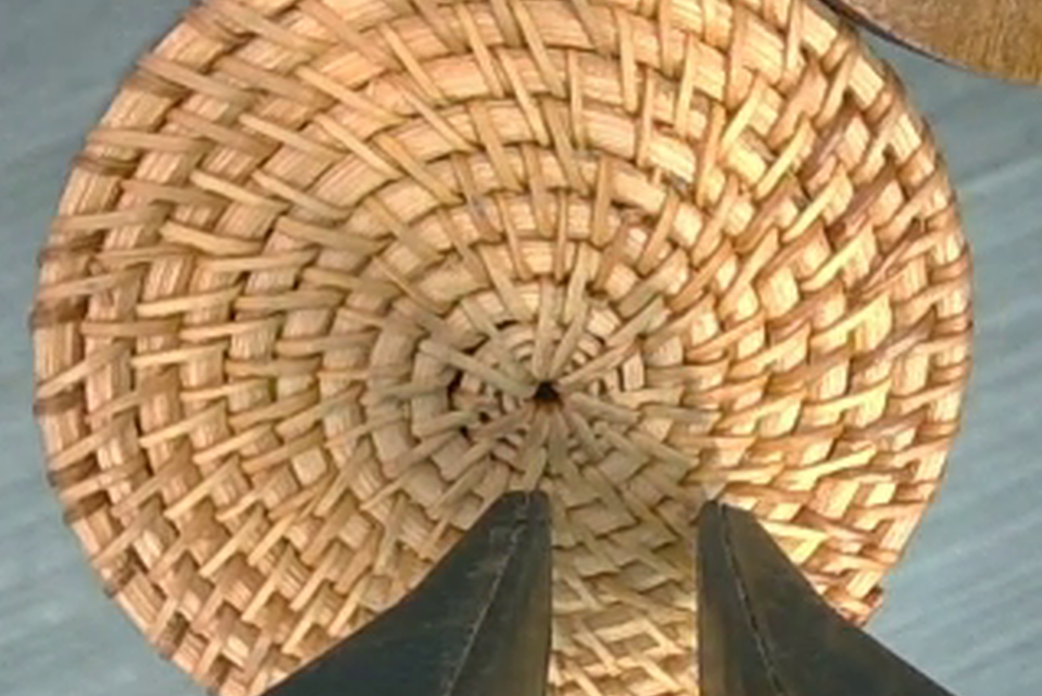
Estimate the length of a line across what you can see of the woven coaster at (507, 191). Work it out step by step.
True size ≈ 10.1 cm
Opposite edges: (55, 232), (957, 402)
Apparent size = √((957 - 55)² + (402 - 232)²) = 918 px
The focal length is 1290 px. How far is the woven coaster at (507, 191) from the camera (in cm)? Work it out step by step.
Depth = focal length · true size / apparent size = 1290 · 10.1 / 918 = 14.2 cm
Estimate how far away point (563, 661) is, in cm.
15.6
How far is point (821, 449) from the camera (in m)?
0.150
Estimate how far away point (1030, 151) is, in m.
0.152
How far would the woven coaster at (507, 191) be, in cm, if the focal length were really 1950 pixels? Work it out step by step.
Depth = focal length · true size / apparent size = 1950 · 10.1 / 918 = 21.5 cm
